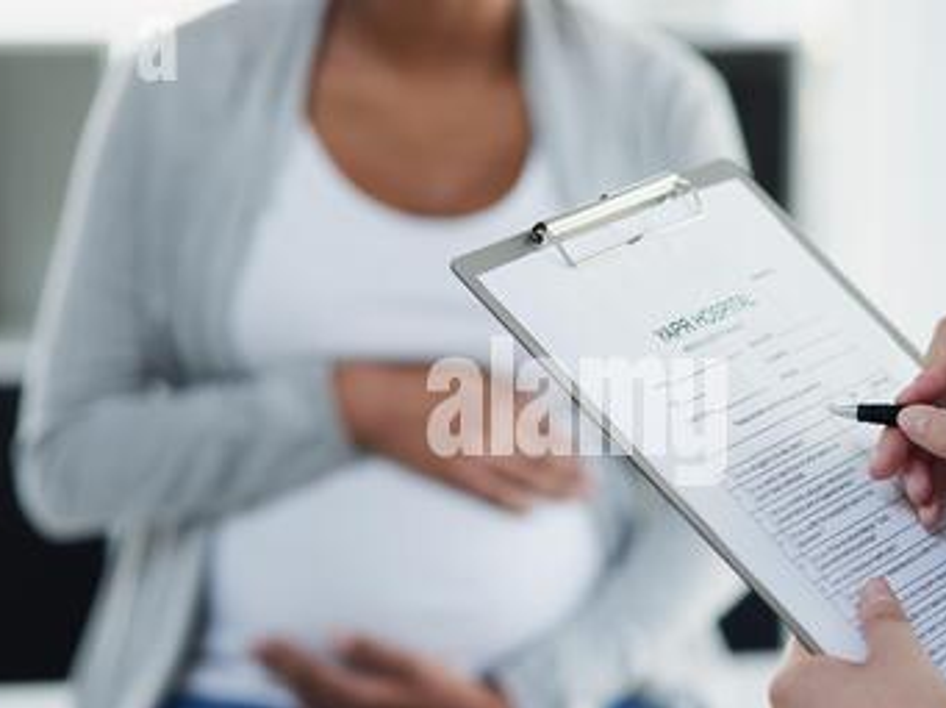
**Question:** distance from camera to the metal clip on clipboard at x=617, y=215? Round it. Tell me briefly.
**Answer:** About 1.07 metres from the camera.

